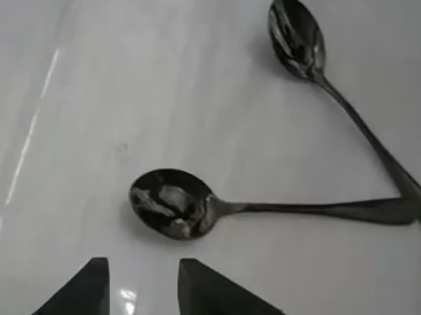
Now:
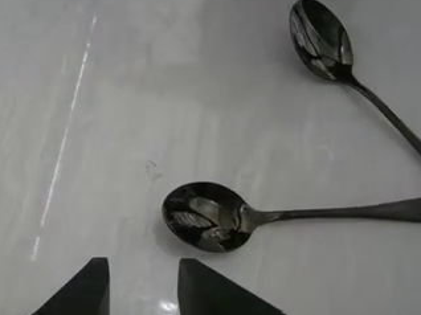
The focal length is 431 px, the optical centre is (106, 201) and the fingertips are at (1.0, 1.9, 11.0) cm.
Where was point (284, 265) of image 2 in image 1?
[246, 256]
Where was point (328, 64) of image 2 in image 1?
[302, 62]
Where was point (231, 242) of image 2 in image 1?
[195, 231]
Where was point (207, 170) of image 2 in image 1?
[176, 156]
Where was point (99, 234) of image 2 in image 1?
[67, 215]
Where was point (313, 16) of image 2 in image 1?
[291, 13]
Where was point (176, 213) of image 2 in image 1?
[143, 197]
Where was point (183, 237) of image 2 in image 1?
[148, 222]
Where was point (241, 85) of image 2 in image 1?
[215, 76]
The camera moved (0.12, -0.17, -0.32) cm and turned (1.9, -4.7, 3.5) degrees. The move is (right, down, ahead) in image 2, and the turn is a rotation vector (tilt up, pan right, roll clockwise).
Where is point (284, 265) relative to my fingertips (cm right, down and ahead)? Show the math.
Match in image 1: (246, 256)
Lens distortion: small
Corrected for the turn = (246, 256) rotated by (-1.9, 4.7, -3.5) degrees = (291, 262)
Shift in x = 291 - 284 = 7 px, too small to triangulate
Depth ~ 22.9 cm
Right of the camera = (x - centre x) * depth / focal length = (284 - 106) * 22.9 / 431 = 9.5 cm
Down from the camera = (y - centre y) * depth / focal length = (265 - 201) * 22.9 / 431 = 3.4 cm
Offset = (right, down, depth) - fingertips = (9.5, 3.4, 22.9) - (1.0, 1.9, 11.0) = (8.5, 1.5, 11.9) cm
If I closed now, would that point be between the fingertips? no
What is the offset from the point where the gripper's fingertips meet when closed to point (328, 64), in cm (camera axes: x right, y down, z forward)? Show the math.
Match in image 1: (302, 62)
Lens distortion: small
Corrected for the turn = (302, 62) rotated by (-1.9, 4.7, -3.5) degrees = (335, 59)
Shift in x = 335 - 328 = 7 px, too small to triangulate
Depth ~ 26.2 cm
Right of the camera ~ 13.7 cm
Down from the camera ~ -8.4 cm
Offset = (right, down, depth) - fingertips = (13.7, -8.4, 26.2) - (1.0, 1.9, 11.0) = (12.7, -10.3, 15.2) cm
If I closed now, would that point be between the fingertips? no
